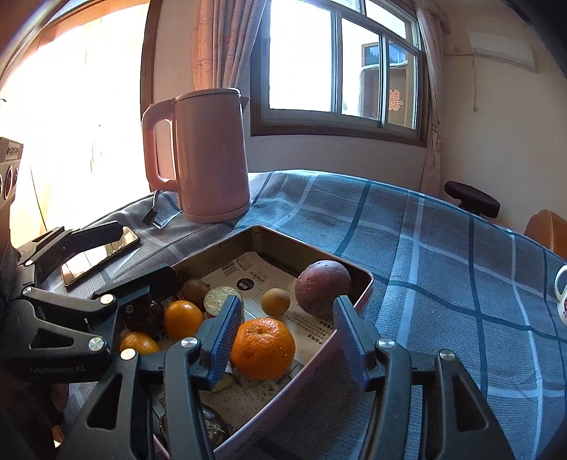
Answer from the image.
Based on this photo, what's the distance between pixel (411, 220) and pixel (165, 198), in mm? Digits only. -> 475
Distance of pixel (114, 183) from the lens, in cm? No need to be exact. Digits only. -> 80
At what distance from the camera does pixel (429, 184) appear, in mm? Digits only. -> 1861
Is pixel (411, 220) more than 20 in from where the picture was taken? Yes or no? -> no
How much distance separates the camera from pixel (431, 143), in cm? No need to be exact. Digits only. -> 168
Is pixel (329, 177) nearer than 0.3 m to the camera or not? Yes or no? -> no
